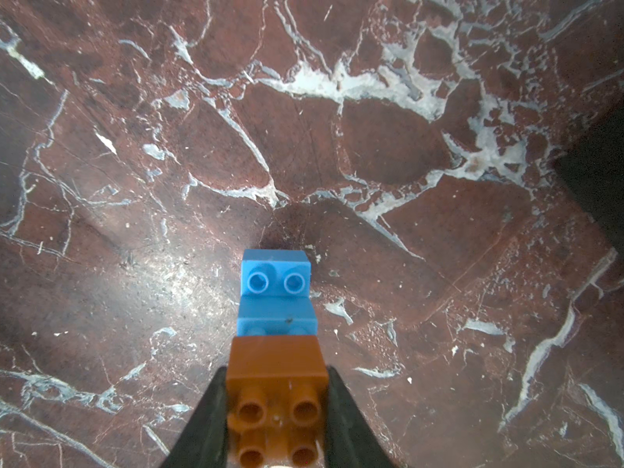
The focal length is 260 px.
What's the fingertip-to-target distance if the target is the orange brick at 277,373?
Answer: 1.9 cm.
